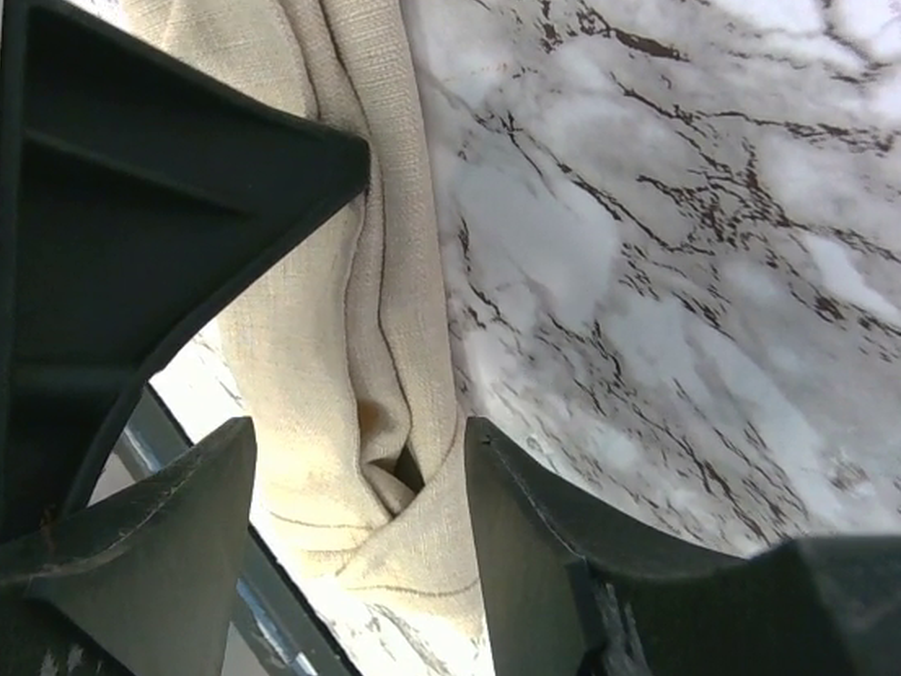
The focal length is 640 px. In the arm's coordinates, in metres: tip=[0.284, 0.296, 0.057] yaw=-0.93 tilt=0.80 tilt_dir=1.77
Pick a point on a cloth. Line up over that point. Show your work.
Cloth: at (334, 342)
Spot straight below the gripper: (449, 370)
Offset right in the picture ~ -0.027 m
Offset up in the picture ~ 0.005 m
Picture right, in the arm's axes = (cos(yaw), sin(yaw)) = (cos(-0.93), sin(-0.93)) = (0.598, -0.802)
Picture up, in the arm's axes = (-sin(yaw), cos(yaw)) = (0.802, 0.598)
Move = offset right * picture right + offset up * picture up = -0.027 * (0.598, -0.802) + 0.005 * (0.802, 0.598) = (-0.012, 0.025) m
Target = tip + move = (0.284, 0.296) + (-0.012, 0.025) = (0.272, 0.321) m
Distance to move = sqrt((-0.012)**2 + 0.025**2) = 0.028 m
Lined up before moving (within 0.02 m)? 0.028 >= 0.02, so no
